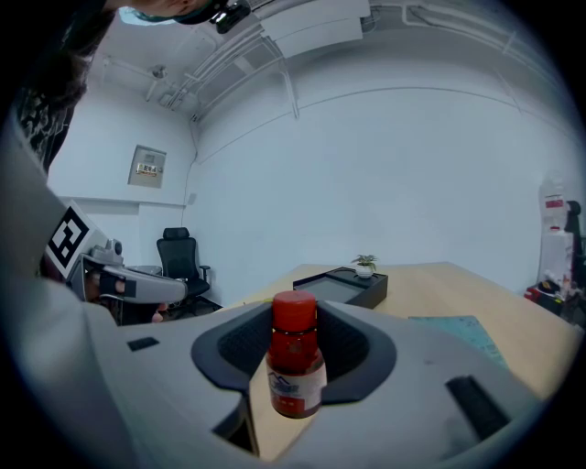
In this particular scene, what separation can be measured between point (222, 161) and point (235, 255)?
1169 millimetres

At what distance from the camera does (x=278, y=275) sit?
46.59 inches

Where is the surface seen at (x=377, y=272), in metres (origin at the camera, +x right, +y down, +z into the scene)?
(0.473, 0.227, 0.685)

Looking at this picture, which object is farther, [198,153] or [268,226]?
[198,153]

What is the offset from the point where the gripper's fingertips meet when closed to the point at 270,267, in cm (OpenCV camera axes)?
(-19.7, 26.6, 111.6)

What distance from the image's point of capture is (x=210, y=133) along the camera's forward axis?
1.702 m

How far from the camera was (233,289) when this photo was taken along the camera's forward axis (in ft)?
4.820

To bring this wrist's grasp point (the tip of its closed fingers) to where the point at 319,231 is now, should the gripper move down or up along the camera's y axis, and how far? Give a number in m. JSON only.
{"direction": "up", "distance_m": 0.058}

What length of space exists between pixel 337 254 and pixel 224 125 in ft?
7.091

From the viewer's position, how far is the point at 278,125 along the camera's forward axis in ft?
3.773

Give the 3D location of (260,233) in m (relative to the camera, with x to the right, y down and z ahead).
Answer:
(-0.302, 0.011, 1.261)

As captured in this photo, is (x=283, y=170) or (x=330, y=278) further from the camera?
(x=283, y=170)

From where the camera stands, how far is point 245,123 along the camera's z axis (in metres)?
1.347

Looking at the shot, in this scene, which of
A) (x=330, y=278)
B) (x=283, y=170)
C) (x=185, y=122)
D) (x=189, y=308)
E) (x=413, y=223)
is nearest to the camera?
(x=330, y=278)

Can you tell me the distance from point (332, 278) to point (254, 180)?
3.852 ft

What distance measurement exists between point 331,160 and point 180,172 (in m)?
2.188

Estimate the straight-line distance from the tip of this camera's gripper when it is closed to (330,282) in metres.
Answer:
0.407

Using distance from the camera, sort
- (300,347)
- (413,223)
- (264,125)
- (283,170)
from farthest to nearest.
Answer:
1. (264,125)
2. (283,170)
3. (413,223)
4. (300,347)

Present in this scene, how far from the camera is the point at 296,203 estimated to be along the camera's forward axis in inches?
43.01

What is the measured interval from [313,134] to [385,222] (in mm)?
889

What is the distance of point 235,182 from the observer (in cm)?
140.5

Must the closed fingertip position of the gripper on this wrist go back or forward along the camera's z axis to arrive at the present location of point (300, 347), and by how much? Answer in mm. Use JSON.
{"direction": "back", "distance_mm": 22}

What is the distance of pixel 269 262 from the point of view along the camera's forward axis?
1.224 meters

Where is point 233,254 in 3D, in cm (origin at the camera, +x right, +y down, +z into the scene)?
(-66.3, 24.6, 144.4)

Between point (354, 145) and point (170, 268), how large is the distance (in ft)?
7.780

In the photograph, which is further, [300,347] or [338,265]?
[338,265]

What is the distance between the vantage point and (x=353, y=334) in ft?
0.204
